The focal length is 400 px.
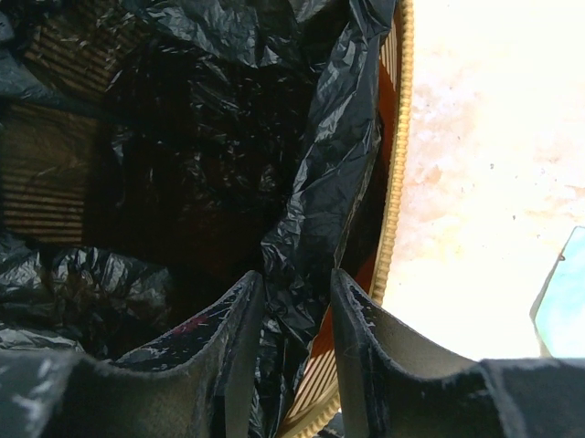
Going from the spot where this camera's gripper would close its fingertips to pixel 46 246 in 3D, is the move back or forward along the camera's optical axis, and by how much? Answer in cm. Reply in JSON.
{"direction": "forward", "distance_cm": 7.4}

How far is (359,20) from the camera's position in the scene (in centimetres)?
12.6

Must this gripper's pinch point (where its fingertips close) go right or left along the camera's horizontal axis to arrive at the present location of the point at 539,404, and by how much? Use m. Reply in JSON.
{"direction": "right", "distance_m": 0.018}

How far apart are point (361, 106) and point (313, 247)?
0.051 meters

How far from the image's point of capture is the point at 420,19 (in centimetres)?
42.9

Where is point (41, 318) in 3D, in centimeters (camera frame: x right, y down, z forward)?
(-12.4, 5.0, 19.8)

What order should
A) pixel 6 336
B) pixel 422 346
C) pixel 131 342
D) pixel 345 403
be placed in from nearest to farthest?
pixel 422 346 < pixel 345 403 < pixel 6 336 < pixel 131 342

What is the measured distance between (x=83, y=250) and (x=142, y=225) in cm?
7.3

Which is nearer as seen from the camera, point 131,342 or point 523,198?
point 131,342

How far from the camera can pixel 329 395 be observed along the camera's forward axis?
0.130 m

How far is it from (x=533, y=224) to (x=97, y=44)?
1.319 ft

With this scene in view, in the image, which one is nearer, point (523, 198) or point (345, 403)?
point (345, 403)

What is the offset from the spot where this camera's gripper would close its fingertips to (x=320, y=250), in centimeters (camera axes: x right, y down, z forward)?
(0.9, -1.0, -0.8)

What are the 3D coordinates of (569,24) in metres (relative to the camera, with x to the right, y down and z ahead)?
(0.278, -0.196, 0.383)

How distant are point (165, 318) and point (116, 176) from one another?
0.119 m

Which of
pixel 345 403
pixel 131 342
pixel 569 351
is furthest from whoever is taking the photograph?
pixel 569 351

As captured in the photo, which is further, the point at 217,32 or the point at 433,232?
the point at 433,232

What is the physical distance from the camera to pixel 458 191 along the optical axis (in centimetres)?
40.7

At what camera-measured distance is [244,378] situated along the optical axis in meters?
0.109

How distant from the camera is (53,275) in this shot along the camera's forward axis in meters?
0.212

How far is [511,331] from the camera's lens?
38.4 centimetres

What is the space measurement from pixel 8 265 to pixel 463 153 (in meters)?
0.394

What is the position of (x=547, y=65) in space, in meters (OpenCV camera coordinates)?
(0.258, -0.156, 0.387)

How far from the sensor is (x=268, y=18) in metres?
0.179

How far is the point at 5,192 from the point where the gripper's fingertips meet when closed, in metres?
0.185

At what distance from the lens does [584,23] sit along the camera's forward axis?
37.9 centimetres

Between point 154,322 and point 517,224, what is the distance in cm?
35.0
